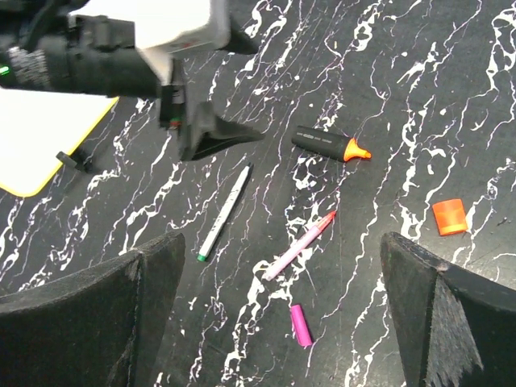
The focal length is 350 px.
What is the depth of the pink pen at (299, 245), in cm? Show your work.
Actual size ≈ 10.9 cm
Edge pixels: (264, 279), (335, 212)
Size in pixels = sqrt((335 - 264)^2 + (279 - 212)^2) = 98 px
Depth = focal length * actual size / size in pixels = 350 * 10.9 / 98 = 38.9 cm
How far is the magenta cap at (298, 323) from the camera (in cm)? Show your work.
Actual size ≈ 4.2 cm
Edge pixels: (293, 305), (306, 346)
Size in pixels = sqrt((306 - 293)^2 + (346 - 305)^2) = 43 px
Depth = focal length * actual size / size in pixels = 350 * 4.2 / 43 = 34.2 cm
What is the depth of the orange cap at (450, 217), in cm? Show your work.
Actual size ≈ 3.2 cm
Edge pixels: (446, 201), (454, 233)
Size in pixels = sqrt((454 - 446)^2 + (233 - 201)^2) = 33 px
Depth = focal length * actual size / size in pixels = 350 * 3.2 / 33 = 33.9 cm
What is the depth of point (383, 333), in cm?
33.9
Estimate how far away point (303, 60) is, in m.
0.463
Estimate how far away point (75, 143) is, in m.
0.537
